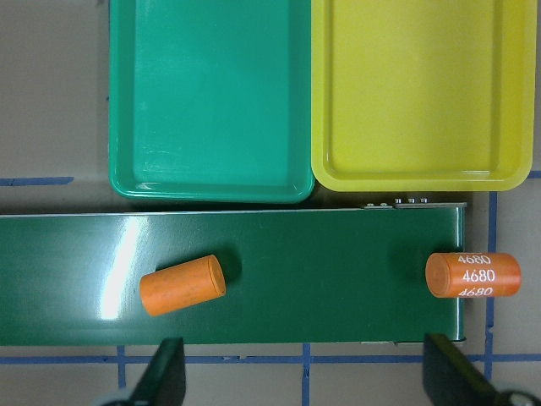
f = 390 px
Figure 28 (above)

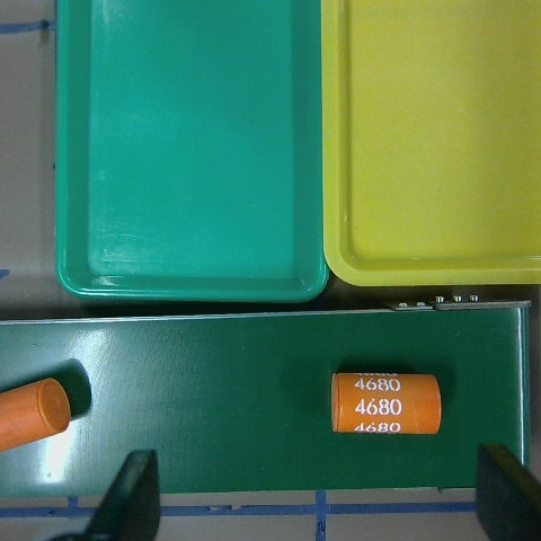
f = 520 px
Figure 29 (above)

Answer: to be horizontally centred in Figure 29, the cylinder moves right.
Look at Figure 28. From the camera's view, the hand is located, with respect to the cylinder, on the left.
